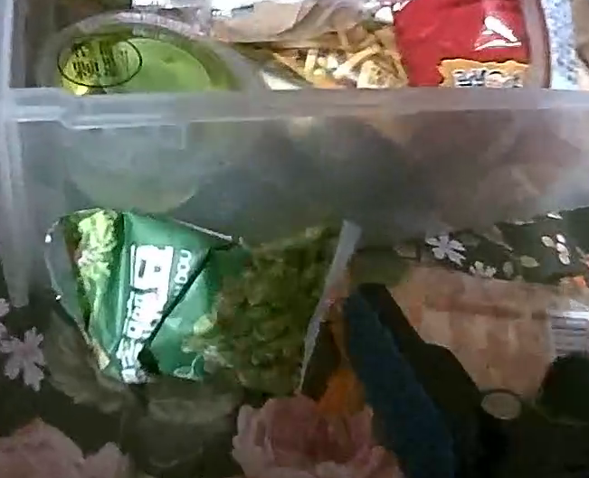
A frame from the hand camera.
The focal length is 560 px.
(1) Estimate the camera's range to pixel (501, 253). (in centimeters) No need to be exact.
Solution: Roughly 20 centimeters.
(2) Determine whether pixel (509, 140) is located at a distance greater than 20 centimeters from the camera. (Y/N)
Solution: N.
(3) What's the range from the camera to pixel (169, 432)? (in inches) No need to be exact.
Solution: Roughly 5 inches.
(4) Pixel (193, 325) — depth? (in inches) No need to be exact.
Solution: Roughly 5 inches.
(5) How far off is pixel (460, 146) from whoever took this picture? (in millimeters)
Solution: Roughly 138 millimeters.
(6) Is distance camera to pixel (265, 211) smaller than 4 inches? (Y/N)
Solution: N.
